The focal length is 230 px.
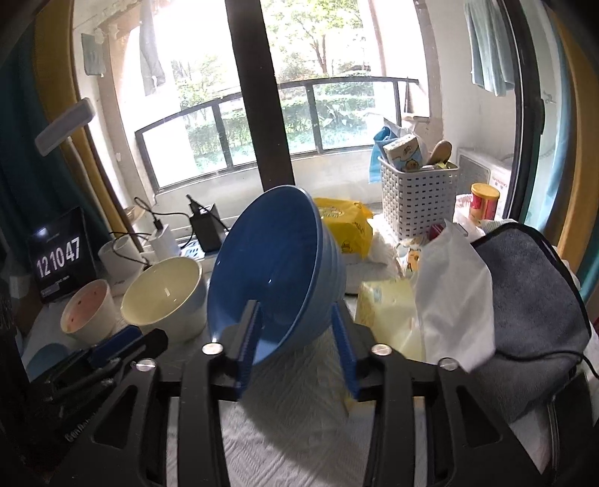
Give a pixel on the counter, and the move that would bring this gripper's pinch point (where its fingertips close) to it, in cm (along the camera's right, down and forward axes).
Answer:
(300, 431), offset (0.2, 12.2, 2.0)

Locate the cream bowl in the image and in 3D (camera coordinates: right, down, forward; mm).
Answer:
[161, 296], at (-192, 74, 284)

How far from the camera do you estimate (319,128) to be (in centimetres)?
175.3

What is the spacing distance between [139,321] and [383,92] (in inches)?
84.66

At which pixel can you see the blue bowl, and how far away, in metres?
[273,270], 0.266 metres

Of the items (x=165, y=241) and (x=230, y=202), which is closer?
(x=165, y=241)

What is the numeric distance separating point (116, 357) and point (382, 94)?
217.4cm

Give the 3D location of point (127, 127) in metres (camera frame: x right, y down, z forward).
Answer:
(-1.424, -0.992, 1.376)

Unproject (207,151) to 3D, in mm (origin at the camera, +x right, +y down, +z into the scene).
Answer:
(-754, -794, 1742)

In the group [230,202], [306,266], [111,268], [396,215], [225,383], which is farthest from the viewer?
[230,202]

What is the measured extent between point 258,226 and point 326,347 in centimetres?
14.9

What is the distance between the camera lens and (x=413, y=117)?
1.573 m

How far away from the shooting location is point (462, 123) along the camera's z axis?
1.491 m

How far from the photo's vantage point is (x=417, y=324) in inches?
5.78

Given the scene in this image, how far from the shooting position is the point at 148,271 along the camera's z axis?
0.903 ft

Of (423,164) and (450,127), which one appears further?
(450,127)

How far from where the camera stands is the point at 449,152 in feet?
0.834

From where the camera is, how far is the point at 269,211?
0.792ft

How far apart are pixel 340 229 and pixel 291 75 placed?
1.767 m

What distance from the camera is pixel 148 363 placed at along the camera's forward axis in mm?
63
